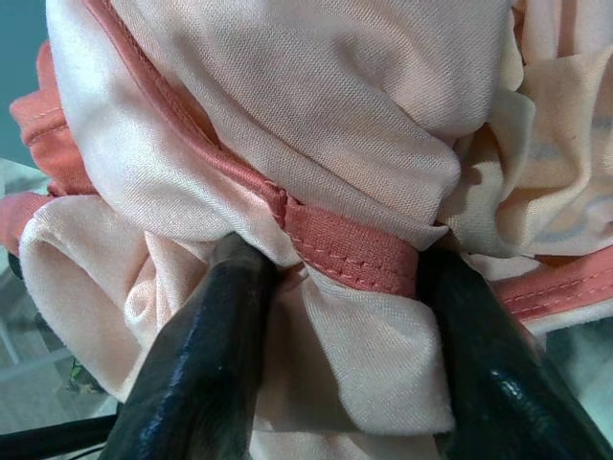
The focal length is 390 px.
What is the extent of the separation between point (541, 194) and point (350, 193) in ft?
0.14

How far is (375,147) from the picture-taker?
0.218 feet

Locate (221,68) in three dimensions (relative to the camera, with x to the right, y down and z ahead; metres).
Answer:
(-0.015, -0.028, 0.066)

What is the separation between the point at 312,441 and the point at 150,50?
8.5cm

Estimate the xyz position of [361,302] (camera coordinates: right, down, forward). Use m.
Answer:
(0.009, 0.013, 0.068)

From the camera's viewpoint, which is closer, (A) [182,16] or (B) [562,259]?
(A) [182,16]

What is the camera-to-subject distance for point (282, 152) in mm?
69

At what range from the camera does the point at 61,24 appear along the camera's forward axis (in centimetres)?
8.3

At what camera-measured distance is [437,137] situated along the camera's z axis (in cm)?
6.7

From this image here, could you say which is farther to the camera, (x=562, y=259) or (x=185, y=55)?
(x=562, y=259)

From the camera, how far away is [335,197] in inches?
2.72

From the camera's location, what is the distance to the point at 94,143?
8.7 cm

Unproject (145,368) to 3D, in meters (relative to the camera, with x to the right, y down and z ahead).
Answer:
(-0.027, 0.023, 0.063)

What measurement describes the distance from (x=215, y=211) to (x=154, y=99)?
25 millimetres

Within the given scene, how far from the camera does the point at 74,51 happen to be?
0.08 m

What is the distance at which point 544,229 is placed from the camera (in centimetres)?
8.3

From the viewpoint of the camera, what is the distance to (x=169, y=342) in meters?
0.07

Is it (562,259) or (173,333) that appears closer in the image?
(173,333)

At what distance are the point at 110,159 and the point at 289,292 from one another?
4.9 centimetres

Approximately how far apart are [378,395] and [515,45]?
0.07 metres

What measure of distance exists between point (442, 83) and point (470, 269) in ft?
0.12
